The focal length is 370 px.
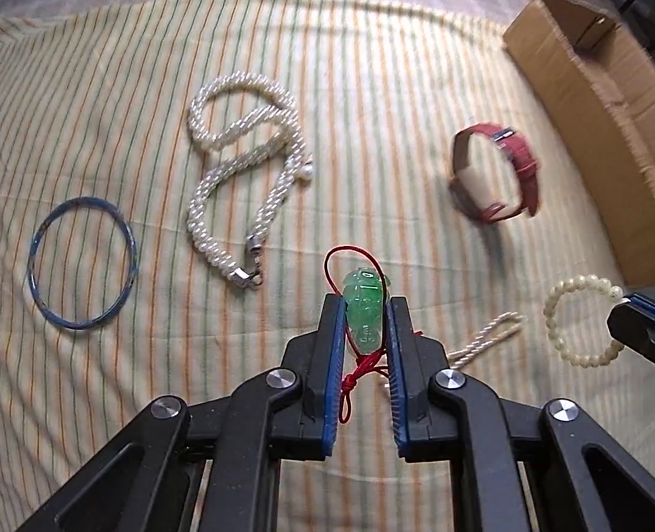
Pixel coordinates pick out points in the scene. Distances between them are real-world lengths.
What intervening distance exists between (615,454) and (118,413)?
0.196m

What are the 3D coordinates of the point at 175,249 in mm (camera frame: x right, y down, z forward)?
(-79, -6, 182)

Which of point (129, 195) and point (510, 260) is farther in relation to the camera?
point (510, 260)

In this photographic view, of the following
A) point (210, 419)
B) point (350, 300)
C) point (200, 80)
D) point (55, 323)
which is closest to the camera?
point (210, 419)

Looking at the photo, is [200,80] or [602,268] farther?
[602,268]

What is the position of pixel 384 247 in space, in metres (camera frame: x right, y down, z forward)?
(0.031, -0.010, 0.202)

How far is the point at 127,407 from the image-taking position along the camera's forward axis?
0.158 m

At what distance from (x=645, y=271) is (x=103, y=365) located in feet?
1.160

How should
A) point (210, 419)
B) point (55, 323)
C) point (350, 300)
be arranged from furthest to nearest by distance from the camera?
point (55, 323)
point (350, 300)
point (210, 419)

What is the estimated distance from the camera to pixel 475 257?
0.210m

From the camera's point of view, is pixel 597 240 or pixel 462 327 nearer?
pixel 462 327

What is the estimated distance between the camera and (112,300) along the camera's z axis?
0.168 meters

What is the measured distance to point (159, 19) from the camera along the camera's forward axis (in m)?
0.213

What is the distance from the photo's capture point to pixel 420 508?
0.556 feet

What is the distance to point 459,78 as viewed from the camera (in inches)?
9.80

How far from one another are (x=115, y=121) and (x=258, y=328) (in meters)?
0.151

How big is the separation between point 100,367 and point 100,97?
0.164 meters

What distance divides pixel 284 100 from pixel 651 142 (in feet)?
1.267

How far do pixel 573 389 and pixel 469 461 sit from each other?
204 mm

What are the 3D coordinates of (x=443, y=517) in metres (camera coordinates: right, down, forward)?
(0.060, 0.146, 0.169)

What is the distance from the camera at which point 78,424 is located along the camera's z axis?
5.89 inches

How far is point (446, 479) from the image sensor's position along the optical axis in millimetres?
176

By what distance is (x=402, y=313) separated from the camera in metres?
0.111
